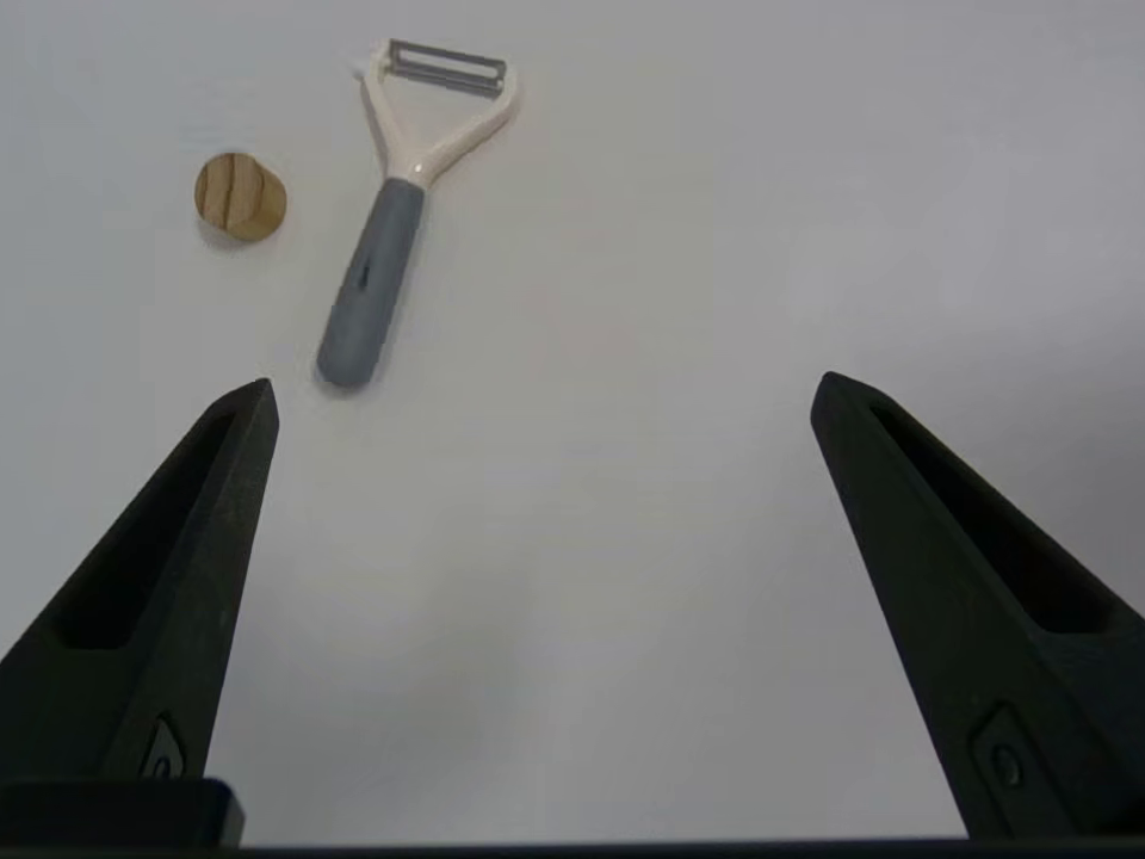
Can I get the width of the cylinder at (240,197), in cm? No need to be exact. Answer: 4cm
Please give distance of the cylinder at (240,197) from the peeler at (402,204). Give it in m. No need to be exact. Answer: 0.07m
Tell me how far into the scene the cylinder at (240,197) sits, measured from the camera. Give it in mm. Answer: 314mm
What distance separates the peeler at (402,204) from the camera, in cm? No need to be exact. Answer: 30cm
